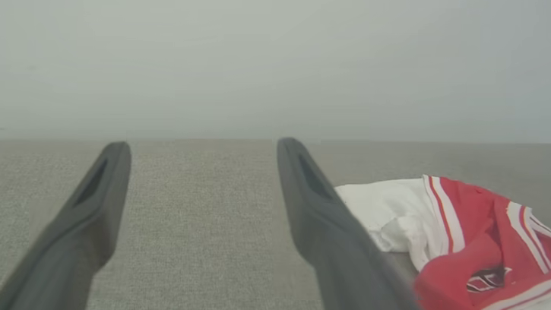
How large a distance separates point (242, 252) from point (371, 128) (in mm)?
469

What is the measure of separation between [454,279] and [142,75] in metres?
0.49

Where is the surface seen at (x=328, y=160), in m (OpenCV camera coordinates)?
(0.060, 0.006, 0.450)

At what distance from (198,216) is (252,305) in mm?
97

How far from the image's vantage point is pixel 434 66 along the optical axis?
67.0cm

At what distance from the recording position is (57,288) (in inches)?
2.41

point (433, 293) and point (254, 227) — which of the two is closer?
point (433, 293)

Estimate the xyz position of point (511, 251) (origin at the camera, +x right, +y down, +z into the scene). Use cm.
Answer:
(17.2, 7.0, 30.2)

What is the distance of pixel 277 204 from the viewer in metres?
0.36

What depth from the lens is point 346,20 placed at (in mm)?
590

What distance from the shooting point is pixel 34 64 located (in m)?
0.51

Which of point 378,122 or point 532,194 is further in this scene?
point 378,122

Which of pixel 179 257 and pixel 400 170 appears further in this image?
pixel 400 170

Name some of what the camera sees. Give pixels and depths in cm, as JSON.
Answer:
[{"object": "garment", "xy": [527, 296], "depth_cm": 22.9}]

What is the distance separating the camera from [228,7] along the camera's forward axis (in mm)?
537

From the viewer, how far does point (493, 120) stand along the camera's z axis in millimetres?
760

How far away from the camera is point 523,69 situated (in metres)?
0.71

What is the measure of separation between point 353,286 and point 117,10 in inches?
21.54
